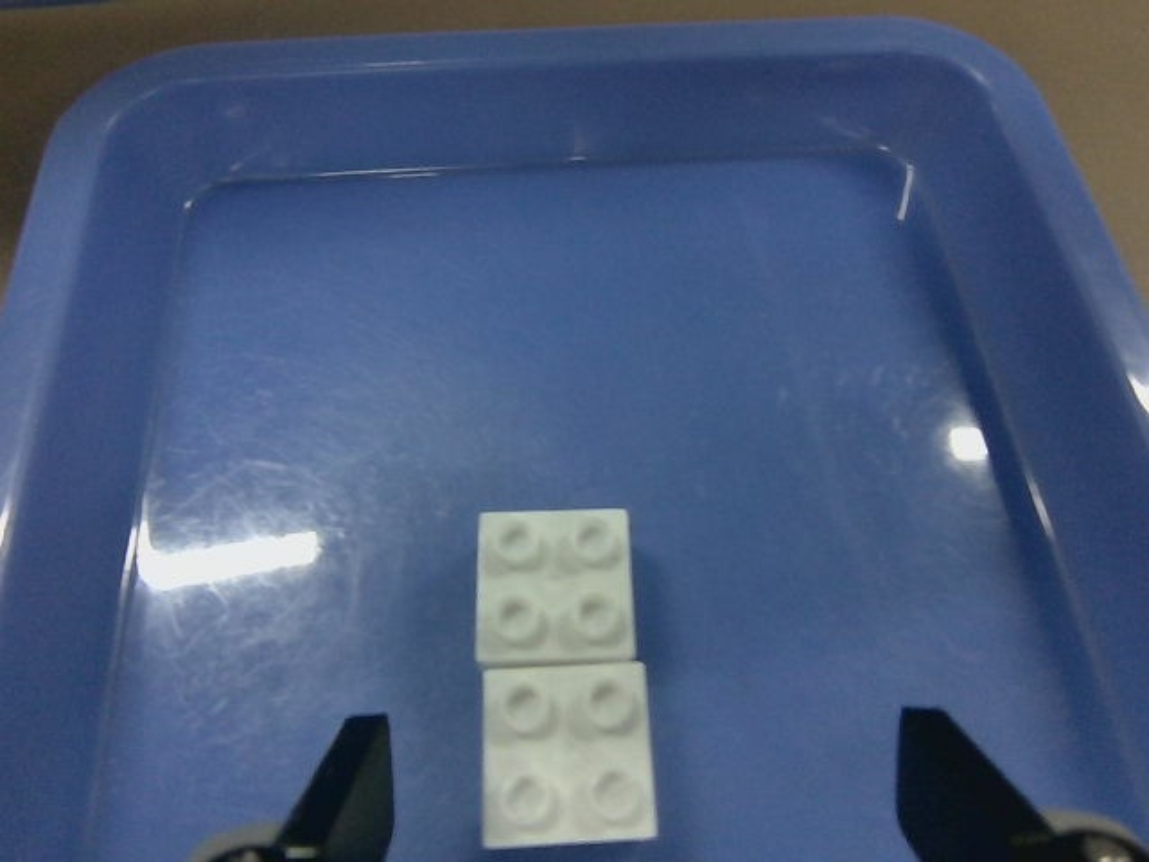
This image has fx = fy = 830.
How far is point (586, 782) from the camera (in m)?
0.155
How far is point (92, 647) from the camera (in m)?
0.179
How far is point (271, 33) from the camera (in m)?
0.276
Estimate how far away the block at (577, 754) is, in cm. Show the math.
Real size: about 3.2 cm
Endpoints: (483, 759), (649, 751)
Apparent size = sqrt((649 - 483)^2 + (759 - 751)^2) = 166 px
Depth = focal length * real size / apparent size = 830 * 3.2 / 166 = 16.0 cm
